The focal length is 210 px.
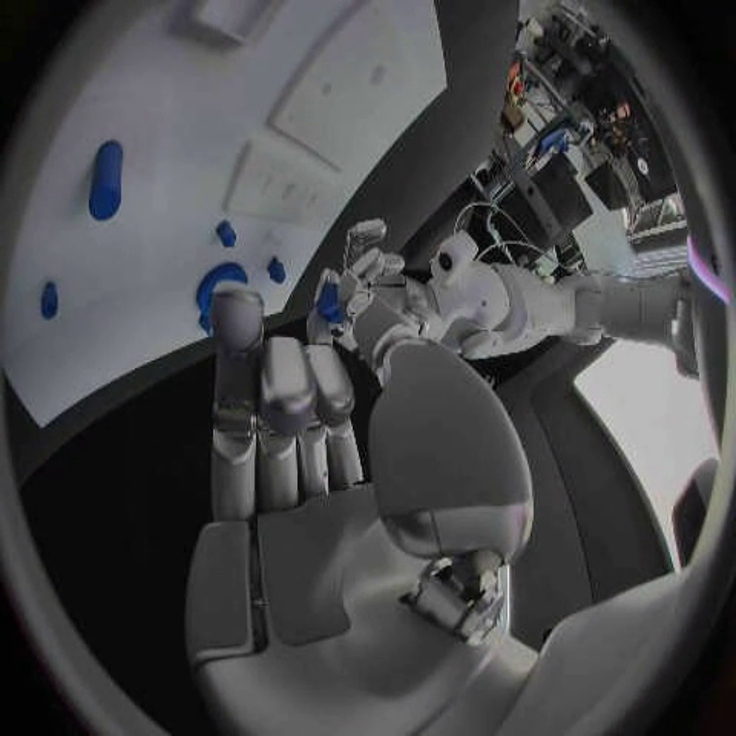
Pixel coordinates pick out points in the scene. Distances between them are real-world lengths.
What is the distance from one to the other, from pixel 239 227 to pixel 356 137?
0.14 meters

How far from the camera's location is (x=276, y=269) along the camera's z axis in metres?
0.23

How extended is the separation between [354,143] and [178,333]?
25.8cm

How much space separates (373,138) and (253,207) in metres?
0.14

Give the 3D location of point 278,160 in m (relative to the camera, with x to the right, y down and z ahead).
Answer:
(-0.068, -0.134, 0.127)

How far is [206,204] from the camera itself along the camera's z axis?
11.4 cm

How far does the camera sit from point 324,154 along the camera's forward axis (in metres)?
0.15

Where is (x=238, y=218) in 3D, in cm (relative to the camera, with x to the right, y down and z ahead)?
(-11.3, -10.8, 15.0)

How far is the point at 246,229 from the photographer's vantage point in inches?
6.56

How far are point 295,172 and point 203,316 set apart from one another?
16.3cm

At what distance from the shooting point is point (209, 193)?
0.359 feet

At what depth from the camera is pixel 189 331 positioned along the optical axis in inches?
7.85

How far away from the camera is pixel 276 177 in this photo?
140 mm

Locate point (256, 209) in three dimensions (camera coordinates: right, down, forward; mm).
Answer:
(-94, -113, 150)

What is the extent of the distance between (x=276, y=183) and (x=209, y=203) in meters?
0.06

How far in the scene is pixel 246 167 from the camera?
0.11 metres

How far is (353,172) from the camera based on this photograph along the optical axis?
0.670 ft
